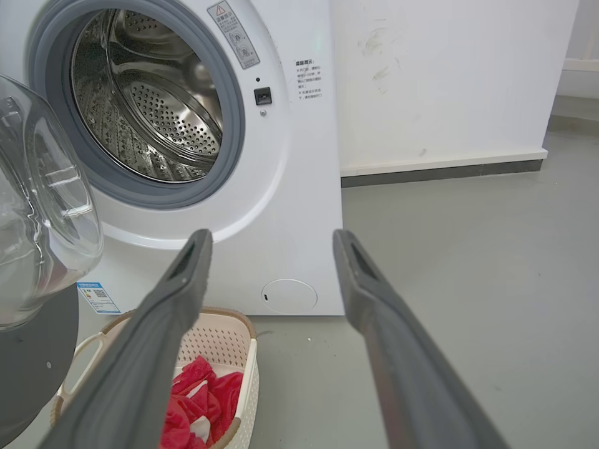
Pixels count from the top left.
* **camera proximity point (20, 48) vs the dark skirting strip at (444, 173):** point (20, 48)
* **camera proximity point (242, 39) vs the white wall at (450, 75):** point (242, 39)
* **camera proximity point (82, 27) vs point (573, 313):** point (82, 27)
